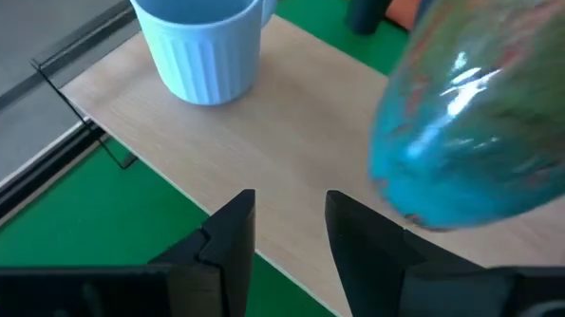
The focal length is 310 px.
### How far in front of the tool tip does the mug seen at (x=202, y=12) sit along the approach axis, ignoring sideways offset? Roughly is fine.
About 17 centimeters.

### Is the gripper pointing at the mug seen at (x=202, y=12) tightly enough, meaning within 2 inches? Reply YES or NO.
NO.

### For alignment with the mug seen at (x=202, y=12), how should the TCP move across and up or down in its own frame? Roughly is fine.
6 centimeters left; 7 centimeters up.

